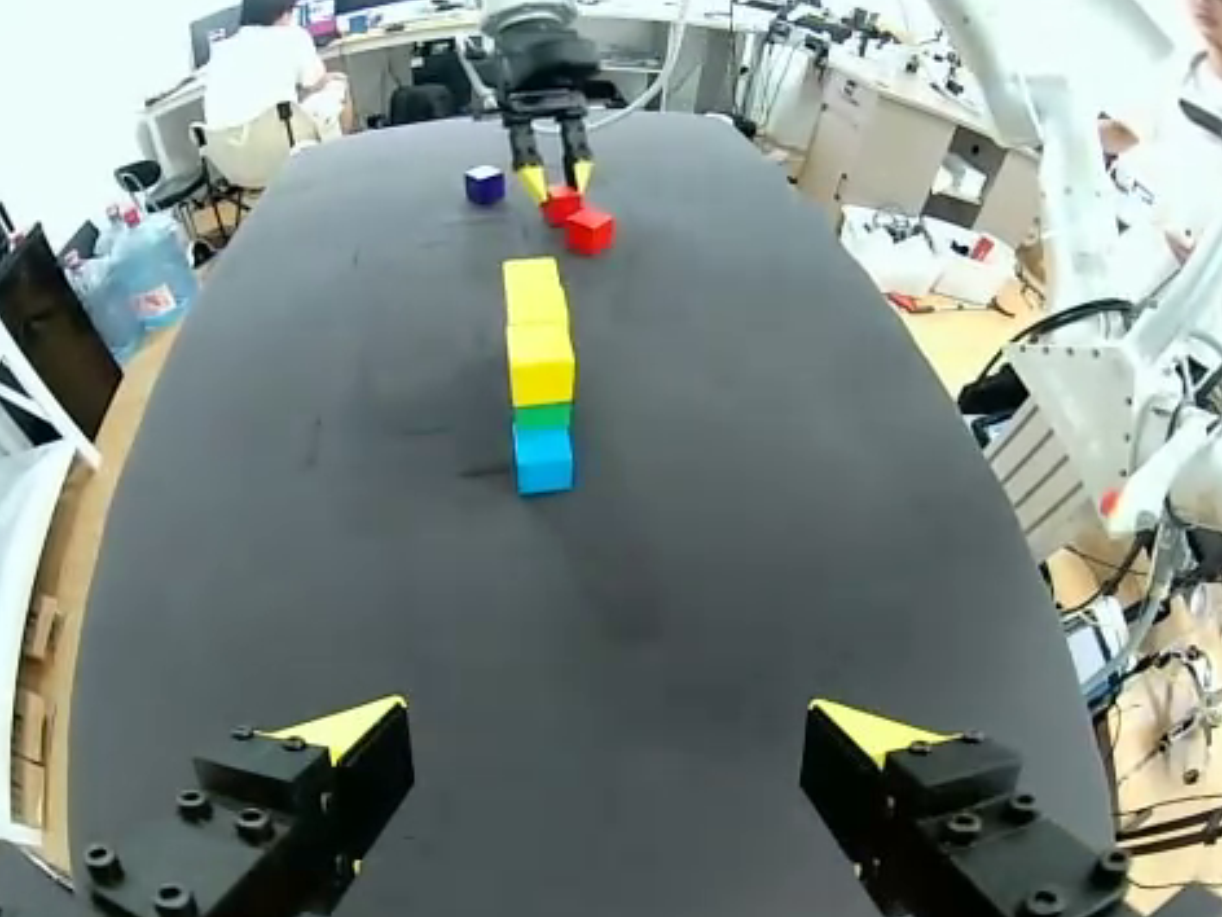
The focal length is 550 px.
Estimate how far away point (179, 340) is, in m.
0.38
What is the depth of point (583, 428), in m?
0.35
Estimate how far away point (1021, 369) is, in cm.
52.6
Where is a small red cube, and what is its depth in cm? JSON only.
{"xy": [588, 226], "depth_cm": 42.6}
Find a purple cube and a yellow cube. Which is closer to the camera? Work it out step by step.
Purple cube: pixel (485, 185), depth ≈ 47.9 cm
Yellow cube: pixel (537, 348), depth ≈ 25.6 cm
Depths: 25.6 < 47.9
Answer: yellow cube
